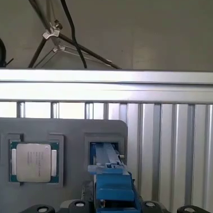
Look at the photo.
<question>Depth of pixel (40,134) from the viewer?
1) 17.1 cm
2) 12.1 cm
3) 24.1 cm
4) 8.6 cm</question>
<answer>3</answer>
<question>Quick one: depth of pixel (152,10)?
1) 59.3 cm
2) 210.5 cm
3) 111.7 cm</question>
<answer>3</answer>
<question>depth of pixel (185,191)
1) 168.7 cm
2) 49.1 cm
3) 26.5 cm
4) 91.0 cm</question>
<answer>3</answer>
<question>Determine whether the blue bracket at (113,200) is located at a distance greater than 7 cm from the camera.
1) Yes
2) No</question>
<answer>1</answer>
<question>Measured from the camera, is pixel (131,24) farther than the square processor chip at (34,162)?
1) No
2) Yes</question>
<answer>2</answer>
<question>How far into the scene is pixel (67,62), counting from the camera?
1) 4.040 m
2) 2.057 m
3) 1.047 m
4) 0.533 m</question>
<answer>3</answer>
